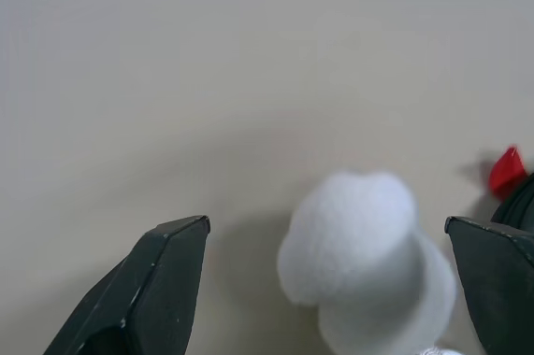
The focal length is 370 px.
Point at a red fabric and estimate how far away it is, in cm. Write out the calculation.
Position in the image: (508, 172)
Edges: (490, 190), (521, 159)
Span in the image = √((521 - 490)² + (190 - 159)²) = 44 px
Real span ≈ 1.9 cm
Distance = focal length · real span / span in the image = 370 · 1.9 / 44 = 16.0 cm
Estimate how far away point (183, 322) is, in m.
0.08
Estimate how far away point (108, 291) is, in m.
0.06
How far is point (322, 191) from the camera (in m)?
0.11
